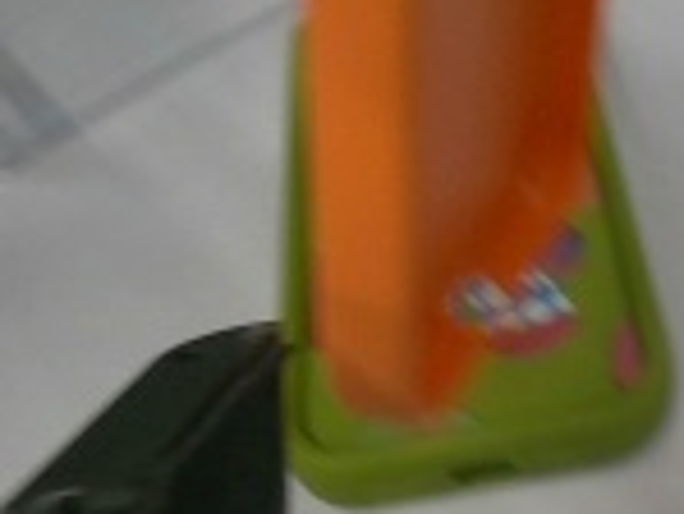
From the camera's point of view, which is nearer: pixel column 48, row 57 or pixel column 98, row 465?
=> pixel column 98, row 465
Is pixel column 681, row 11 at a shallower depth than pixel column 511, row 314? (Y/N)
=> N
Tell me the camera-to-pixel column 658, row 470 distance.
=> 173mm
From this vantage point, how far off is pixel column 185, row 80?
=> 295mm
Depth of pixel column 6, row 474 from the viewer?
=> 219mm
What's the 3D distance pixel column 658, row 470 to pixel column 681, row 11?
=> 138mm
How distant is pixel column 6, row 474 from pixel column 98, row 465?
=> 157mm
